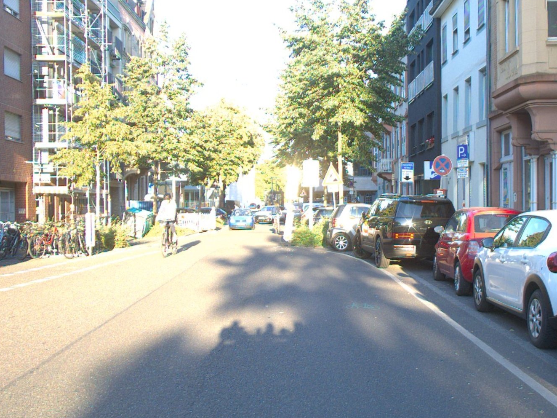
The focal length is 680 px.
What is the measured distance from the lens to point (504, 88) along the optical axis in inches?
720

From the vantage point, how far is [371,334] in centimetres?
817

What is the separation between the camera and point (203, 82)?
125 feet

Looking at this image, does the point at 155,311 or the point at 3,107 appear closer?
the point at 155,311

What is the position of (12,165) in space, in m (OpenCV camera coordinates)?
(-12.19, -1.90, 31.93)

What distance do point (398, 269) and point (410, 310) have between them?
250 inches

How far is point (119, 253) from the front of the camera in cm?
2343

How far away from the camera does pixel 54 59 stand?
33.4 m

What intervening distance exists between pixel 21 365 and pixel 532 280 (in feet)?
18.1

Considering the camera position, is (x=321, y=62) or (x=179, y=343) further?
(x=321, y=62)

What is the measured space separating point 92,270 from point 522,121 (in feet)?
40.2

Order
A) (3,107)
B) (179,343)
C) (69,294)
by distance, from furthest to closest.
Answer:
(3,107) > (69,294) > (179,343)

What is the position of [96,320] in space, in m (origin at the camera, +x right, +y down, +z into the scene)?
(-2.46, 1.43, 9.37)

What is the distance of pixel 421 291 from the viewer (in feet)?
40.1

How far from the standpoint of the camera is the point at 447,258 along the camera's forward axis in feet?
42.3

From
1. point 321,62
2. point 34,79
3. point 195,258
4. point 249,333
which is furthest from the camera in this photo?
point 34,79

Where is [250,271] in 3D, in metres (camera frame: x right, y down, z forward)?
(-0.64, 1.36, 15.70)

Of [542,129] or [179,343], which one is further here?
[542,129]

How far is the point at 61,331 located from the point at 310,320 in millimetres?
3158

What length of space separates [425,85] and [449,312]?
26.8m

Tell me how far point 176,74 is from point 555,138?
944 inches

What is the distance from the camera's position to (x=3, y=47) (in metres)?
31.0

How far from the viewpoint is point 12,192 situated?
33451mm
